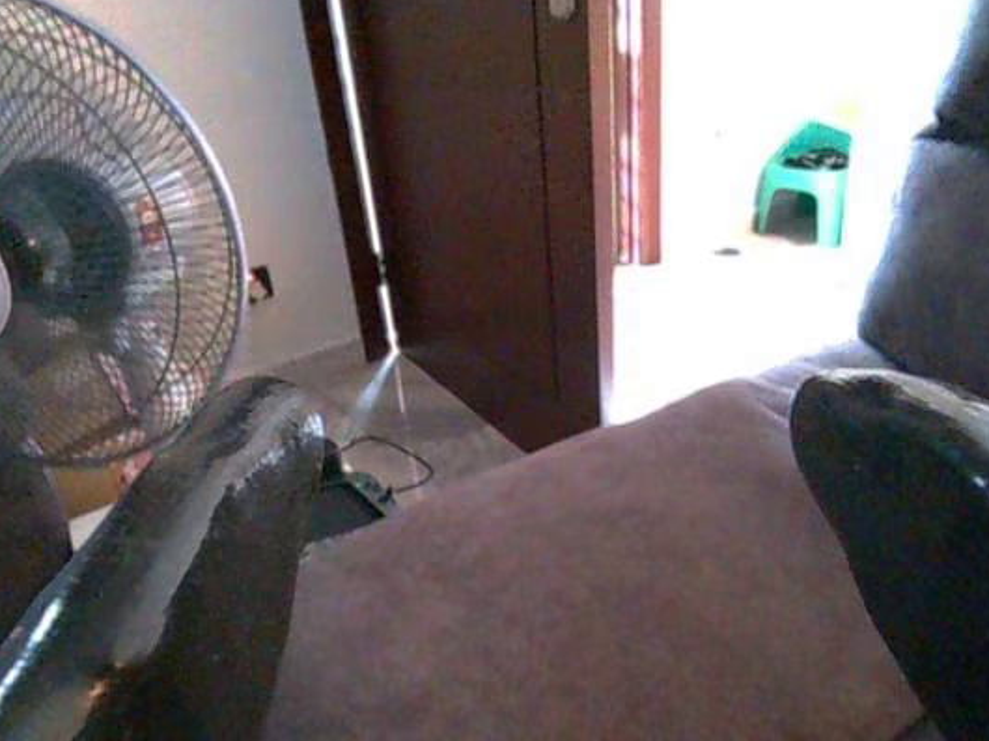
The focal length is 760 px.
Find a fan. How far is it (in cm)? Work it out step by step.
Pixel: (69, 267)
Edge pixels: (69, 15), (69, 463)
Apparent size = 463 − 15 = 448 px
Physical size ≈ 33.0 cm
Depth = focal length × physical size / apparent size = 760 × 33.0 / 448 = 56.0 cm
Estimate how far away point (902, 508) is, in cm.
7.9
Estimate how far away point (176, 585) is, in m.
0.061
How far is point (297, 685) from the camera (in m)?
0.394
